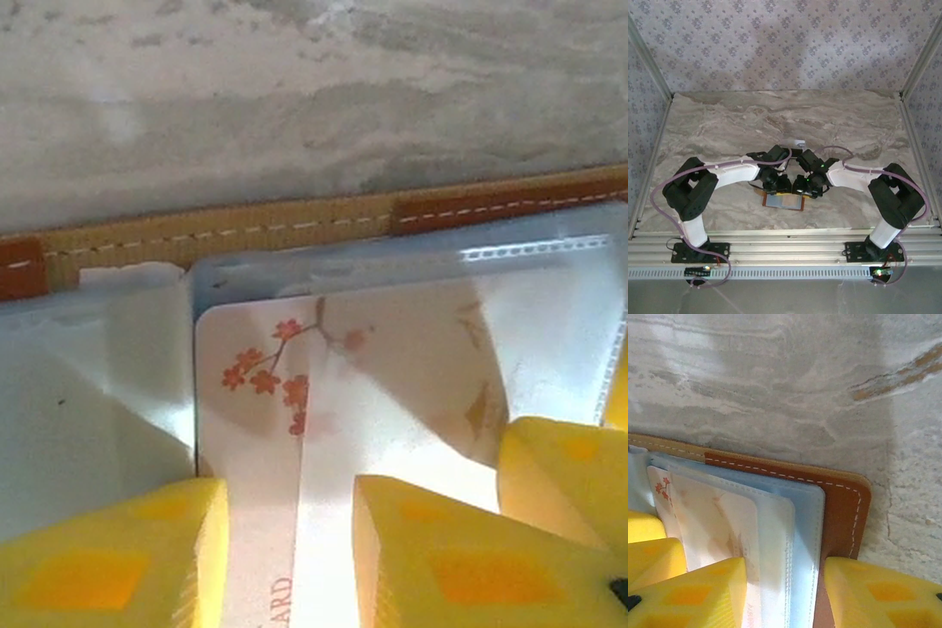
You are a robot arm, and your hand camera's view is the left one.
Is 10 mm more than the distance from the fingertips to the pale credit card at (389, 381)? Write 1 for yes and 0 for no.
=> 0
